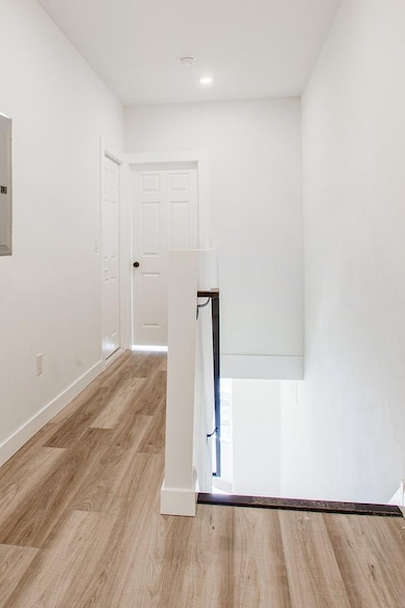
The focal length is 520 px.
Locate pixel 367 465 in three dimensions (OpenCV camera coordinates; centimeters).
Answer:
(83, 80, 287)

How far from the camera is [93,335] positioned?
420 centimetres

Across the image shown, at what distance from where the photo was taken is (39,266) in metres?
3.06

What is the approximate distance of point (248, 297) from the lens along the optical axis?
5527mm

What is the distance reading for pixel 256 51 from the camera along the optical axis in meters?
3.94

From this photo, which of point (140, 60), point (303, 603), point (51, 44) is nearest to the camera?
point (303, 603)

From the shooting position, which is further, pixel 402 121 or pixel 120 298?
pixel 120 298

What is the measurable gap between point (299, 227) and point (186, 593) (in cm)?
417

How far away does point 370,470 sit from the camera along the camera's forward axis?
2835mm

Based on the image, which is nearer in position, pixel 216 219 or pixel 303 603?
pixel 303 603

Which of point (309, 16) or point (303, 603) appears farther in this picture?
point (309, 16)

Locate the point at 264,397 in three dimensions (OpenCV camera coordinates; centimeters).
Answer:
(70, 105, 627)

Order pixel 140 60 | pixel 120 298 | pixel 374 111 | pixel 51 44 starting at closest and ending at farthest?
pixel 374 111, pixel 51 44, pixel 140 60, pixel 120 298

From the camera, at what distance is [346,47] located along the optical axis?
3.01m

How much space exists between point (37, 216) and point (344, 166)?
1904mm

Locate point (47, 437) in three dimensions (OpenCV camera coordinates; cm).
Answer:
(-88, 74, 298)

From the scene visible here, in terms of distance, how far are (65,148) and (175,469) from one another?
235cm

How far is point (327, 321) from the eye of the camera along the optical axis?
4088mm

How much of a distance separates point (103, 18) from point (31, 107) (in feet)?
2.90

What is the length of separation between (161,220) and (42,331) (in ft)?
8.60

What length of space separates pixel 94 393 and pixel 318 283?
2.02m

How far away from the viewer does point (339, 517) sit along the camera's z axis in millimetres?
2150

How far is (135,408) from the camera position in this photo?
3.52 m
